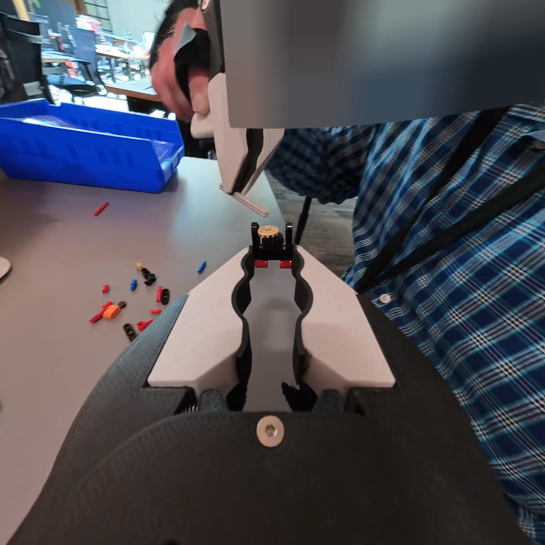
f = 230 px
Is the gap between the camera and the surface at (178, 50) smaller than 3 inches?
Answer: no
How far is the surface at (281, 410) located from the surface at (178, 50)?
Answer: Best guess: 11.2 inches.
Find the distance between the surface at (540, 266) and the surface at (192, 323).
Answer: Looks like 8.0 inches.
Estimate the distance from the camera to the surface at (110, 8).
Answer: 171.1 inches.
In three-dimensional space, how far apart are the surface at (499, 292) and the surface at (153, 331)?
Answer: I'd say 8.3 inches.
Work out how far the surface at (192, 323) is from the camera's viewpoint.
Answer: Depth: 3.2 inches.
At what distance from the camera does the surface at (281, 410) appear?
Answer: Depth: 8.1 inches.
Which is farther away in this picture, the surface at (153, 331) or the surface at (540, 266)?
Answer: It's the surface at (540, 266).
